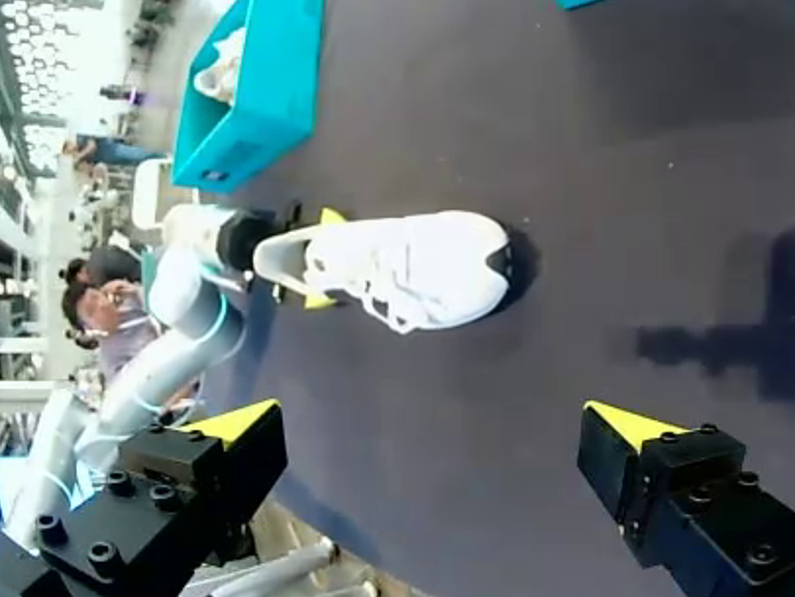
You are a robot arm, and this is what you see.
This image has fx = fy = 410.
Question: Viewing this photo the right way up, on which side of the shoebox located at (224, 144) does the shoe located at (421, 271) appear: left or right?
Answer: Right.

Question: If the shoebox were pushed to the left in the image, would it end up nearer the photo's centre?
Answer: No.

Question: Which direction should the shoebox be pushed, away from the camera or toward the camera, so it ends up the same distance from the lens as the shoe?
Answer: Toward the camera.

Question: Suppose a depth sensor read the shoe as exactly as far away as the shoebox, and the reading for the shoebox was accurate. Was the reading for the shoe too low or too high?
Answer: Too high.

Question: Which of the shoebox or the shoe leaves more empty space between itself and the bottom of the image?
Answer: The shoebox.

